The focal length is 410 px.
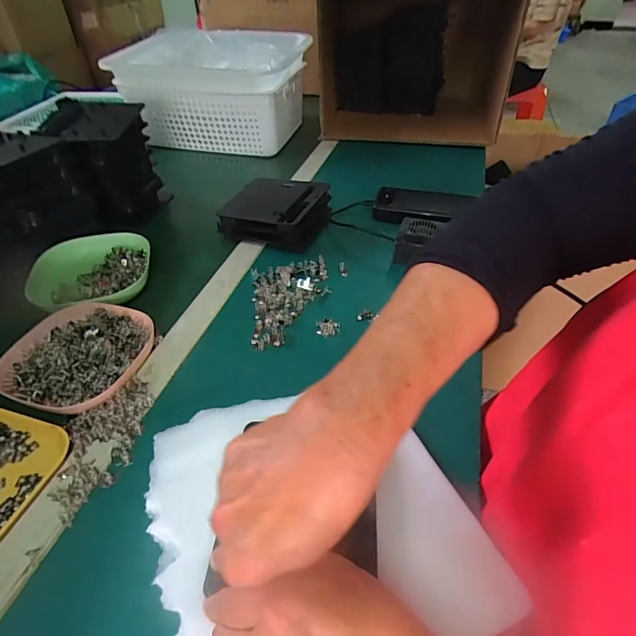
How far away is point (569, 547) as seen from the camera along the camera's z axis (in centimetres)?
21.0

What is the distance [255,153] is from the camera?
0.842 meters

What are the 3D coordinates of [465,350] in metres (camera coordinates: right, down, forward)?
(0.085, 0.019, 0.235)

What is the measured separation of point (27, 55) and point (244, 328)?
196.2 centimetres

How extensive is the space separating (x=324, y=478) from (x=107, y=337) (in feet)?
1.110

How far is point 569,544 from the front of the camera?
211 millimetres

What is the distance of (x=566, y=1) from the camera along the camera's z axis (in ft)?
6.351

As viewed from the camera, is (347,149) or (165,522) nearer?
(165,522)

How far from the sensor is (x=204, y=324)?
47.4 cm

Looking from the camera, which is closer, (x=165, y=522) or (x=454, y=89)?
(x=165, y=522)

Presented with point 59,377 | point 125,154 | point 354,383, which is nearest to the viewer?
point 354,383

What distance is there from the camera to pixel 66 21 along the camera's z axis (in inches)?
65.22

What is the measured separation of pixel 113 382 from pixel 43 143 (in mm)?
359

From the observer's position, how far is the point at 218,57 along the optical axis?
2.719ft

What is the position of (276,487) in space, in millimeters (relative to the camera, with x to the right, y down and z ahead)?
(-21, 85, 205)

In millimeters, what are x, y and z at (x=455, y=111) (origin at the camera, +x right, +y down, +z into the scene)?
(352, -529, 1046)

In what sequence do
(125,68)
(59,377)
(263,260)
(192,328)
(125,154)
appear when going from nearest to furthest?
(59,377) → (192,328) → (263,260) → (125,154) → (125,68)

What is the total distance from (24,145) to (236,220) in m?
0.280

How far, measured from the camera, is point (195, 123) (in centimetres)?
80.6

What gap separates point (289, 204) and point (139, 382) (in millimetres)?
309

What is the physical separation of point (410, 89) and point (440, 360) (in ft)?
3.375

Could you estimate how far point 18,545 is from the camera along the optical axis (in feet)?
0.989
